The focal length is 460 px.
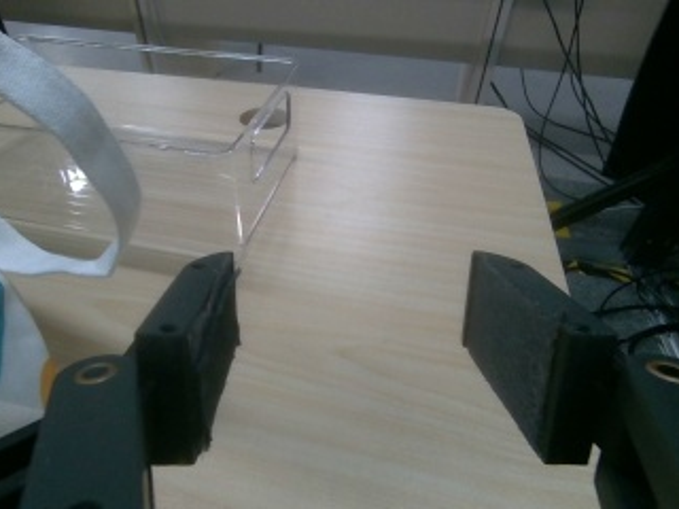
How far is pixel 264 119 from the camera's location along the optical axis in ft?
0.94

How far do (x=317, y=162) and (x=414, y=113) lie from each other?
0.463ft

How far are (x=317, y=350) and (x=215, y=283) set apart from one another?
168 mm

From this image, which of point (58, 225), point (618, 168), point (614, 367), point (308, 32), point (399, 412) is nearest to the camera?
point (614, 367)

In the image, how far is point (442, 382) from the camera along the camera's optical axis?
23.7 cm

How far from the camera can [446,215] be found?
344mm

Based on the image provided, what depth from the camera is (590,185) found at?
5.369 ft

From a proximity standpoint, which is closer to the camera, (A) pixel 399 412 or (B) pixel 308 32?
(A) pixel 399 412

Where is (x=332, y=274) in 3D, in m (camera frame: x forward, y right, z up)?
(0.290, -0.005, -0.013)

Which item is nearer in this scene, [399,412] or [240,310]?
[399,412]

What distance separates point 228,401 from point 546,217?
0.848 ft

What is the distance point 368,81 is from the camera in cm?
222.2

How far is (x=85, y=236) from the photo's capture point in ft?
1.01

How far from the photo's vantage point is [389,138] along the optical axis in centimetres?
43.0

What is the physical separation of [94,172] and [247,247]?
0.16 meters

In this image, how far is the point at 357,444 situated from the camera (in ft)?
0.69

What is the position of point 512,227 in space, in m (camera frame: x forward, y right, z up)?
(0.335, 0.122, 0.019)

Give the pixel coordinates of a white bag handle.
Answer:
[60,136]
